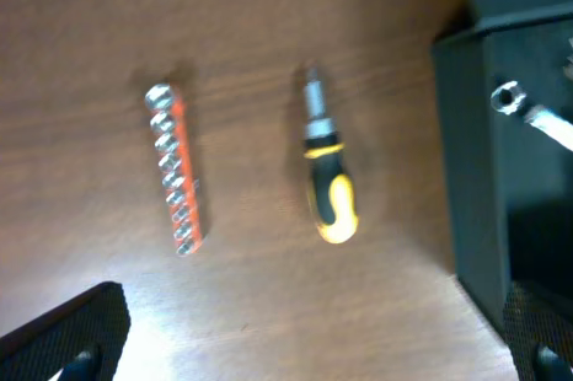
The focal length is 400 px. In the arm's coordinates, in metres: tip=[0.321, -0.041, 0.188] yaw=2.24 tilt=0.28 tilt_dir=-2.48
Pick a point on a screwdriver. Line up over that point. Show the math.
Screwdriver: pixel (332, 194)
Spot straight below the gripper: (317, 164)
Gap right in the image ~ 0.011 m
Gap up in the image ~ -0.019 m
Image right, in the arm's axes = (cos(yaw), sin(yaw)) = (cos(2.24), sin(2.24)) = (-0.620, 0.784)
Image up, in the arm's axes = (-sin(yaw), cos(yaw)) = (-0.784, -0.620)
Move = gap right * image right + gap up * image up = 0.011 * (-0.620, 0.784) + (-0.019) * (-0.784, -0.620) = (0.008, 0.020) m
New position = tip + move = (0.321, -0.041) + (0.008, 0.020) = (0.329, -0.021) m
Length of the move = sqrt(0.008**2 + 0.020**2) = 0.022 m
Lined up to begin with (within 0.02 m)? 0.022 >= 0.02, so no
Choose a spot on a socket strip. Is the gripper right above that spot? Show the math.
Socket strip: pixel (165, 103)
Spot straight below the gripper: (317, 164)
Gap right in the image ~ -0.100 m
Gap up in the image ~ 0.040 m
Image right, in the arm's axes = (cos(yaw), sin(yaw)) = (cos(2.24), sin(2.24)) = (-0.620, 0.784)
Image up, in the arm's axes = (-sin(yaw), cos(yaw)) = (-0.784, -0.620)
Move = gap right * image right + gap up * image up = -0.100 * (-0.620, 0.784) + 0.040 * (-0.784, -0.620) = (0.031, -0.103) m
New position = tip + move = (0.321, -0.041) + (0.031, -0.103) = (0.352, -0.144) m
Length of the move = sqrt(0.031**2 + (-0.103)**2) = 0.108 m
Lined up (within 0.02 m)? 0.108 >= 0.02, so no
